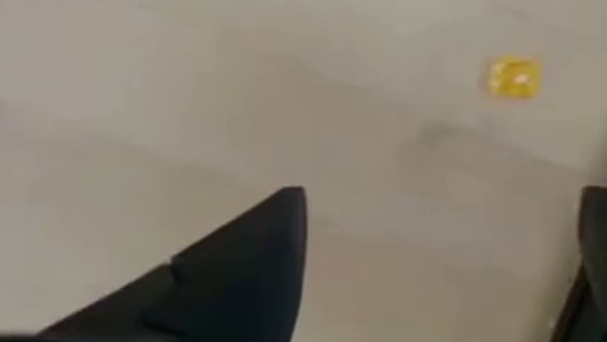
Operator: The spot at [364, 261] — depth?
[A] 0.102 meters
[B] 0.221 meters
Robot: B
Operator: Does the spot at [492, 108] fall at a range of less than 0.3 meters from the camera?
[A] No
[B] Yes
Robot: B
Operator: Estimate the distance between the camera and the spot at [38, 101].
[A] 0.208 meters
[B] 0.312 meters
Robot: A
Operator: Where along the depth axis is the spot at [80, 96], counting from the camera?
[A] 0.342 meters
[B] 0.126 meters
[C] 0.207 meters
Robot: C
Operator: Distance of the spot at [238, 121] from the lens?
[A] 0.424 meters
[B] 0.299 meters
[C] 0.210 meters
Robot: C
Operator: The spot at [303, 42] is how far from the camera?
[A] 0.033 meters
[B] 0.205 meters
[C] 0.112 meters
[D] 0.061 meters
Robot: B
